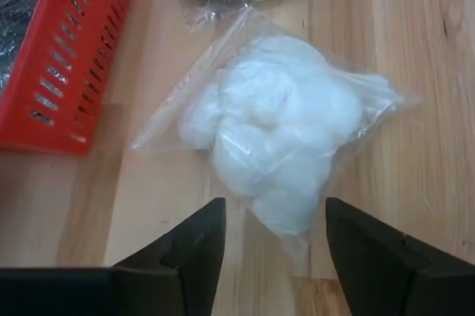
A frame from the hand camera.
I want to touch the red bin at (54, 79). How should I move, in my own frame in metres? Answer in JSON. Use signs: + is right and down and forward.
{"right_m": -0.098, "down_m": -0.046, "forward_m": 0.032}

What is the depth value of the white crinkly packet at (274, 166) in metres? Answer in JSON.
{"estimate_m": 0.110}

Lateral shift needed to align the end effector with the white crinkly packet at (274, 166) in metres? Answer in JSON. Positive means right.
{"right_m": -0.002}

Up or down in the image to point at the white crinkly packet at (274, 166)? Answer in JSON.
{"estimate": "up"}

